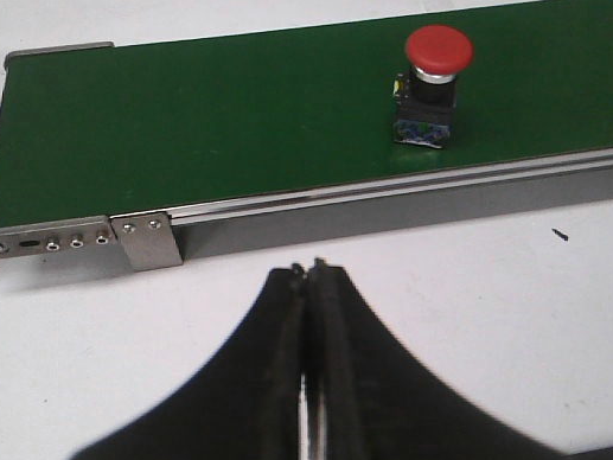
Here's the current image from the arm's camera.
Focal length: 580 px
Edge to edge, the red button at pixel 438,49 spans 4 cm.
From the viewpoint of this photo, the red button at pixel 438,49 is 34 cm away.
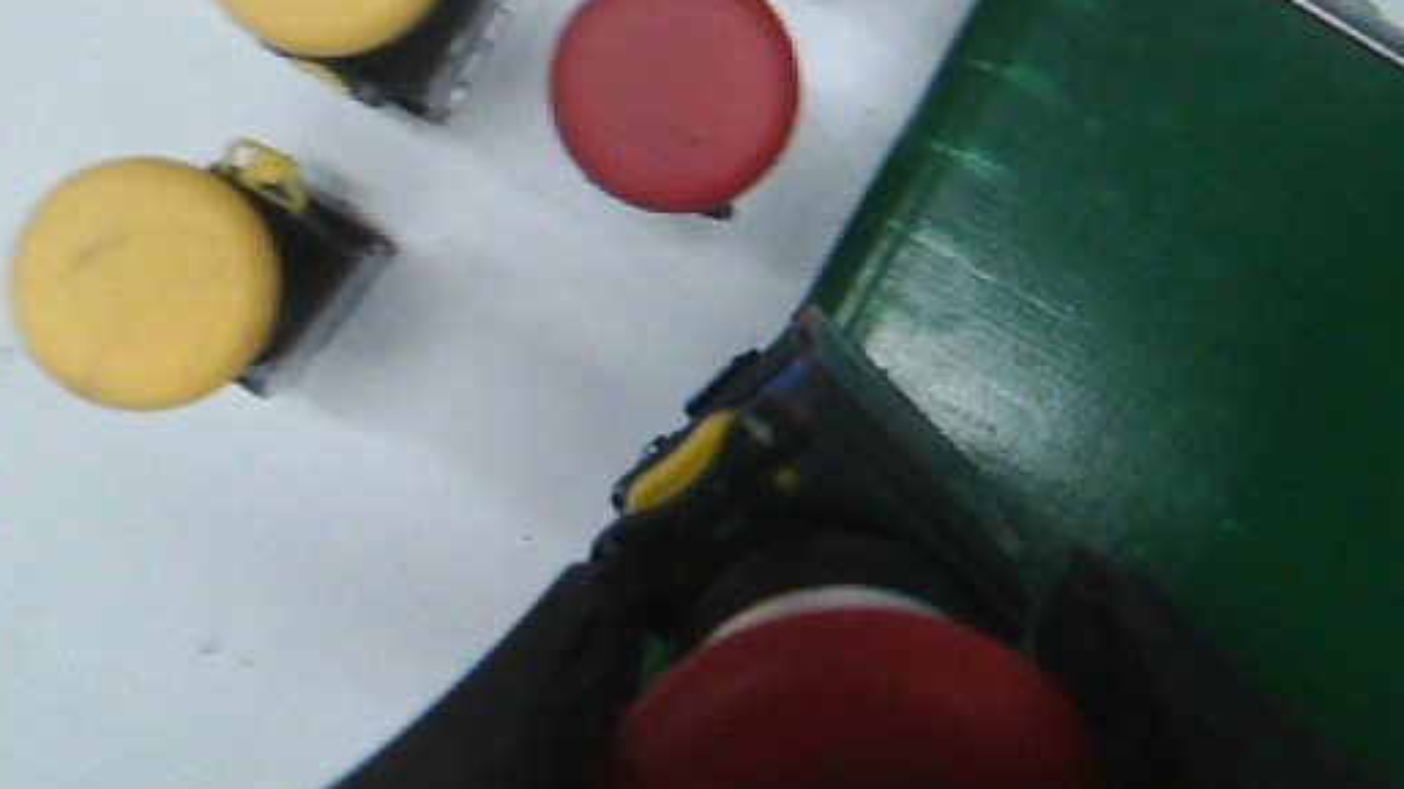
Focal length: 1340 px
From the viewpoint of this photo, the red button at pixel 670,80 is 20 cm away.
